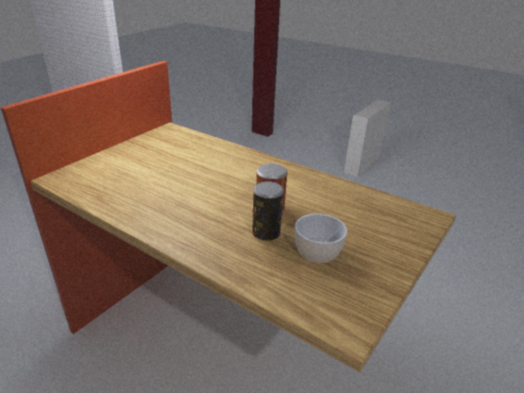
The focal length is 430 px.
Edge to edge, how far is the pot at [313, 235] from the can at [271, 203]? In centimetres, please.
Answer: 4
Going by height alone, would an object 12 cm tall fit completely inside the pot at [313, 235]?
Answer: no
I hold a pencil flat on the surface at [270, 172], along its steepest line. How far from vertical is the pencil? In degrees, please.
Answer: 88
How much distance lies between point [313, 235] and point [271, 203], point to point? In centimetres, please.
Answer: 14
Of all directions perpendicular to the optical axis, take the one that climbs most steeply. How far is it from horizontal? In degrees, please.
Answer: 59
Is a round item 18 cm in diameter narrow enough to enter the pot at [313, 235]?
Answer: no
